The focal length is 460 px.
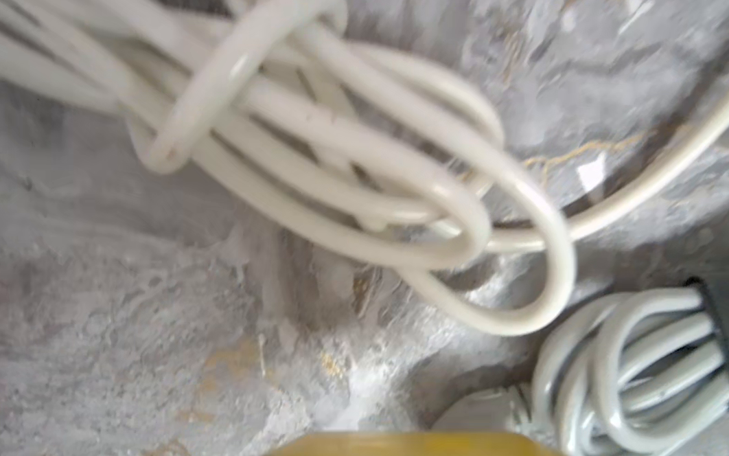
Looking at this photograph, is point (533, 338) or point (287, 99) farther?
point (533, 338)

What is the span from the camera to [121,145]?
5.33 inches

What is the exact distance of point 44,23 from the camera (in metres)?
0.109

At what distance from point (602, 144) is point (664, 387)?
7.2 cm

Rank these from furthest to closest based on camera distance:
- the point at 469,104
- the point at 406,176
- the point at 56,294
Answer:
1. the point at 56,294
2. the point at 469,104
3. the point at 406,176

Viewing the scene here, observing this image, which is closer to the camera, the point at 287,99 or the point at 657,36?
the point at 287,99

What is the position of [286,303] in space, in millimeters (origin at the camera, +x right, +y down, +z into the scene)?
(-24, 23, 150)

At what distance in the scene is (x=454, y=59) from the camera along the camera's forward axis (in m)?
0.132

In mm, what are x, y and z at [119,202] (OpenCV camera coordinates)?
(-68, -6, 139)

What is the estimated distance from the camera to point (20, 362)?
0.151 m

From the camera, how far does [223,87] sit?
0.097 metres

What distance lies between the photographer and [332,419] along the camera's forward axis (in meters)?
0.163

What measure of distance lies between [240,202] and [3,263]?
0.068 metres

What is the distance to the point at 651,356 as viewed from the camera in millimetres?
125

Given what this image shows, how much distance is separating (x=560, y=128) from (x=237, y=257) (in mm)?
105

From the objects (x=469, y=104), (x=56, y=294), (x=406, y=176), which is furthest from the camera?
(x=56, y=294)

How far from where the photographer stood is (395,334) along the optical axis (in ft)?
0.509

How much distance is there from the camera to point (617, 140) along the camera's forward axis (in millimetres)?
140

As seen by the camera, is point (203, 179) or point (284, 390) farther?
point (284, 390)

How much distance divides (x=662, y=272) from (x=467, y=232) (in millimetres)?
96

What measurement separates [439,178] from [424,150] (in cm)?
4.3

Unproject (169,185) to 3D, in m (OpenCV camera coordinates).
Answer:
(-0.054, -0.011, 0.139)
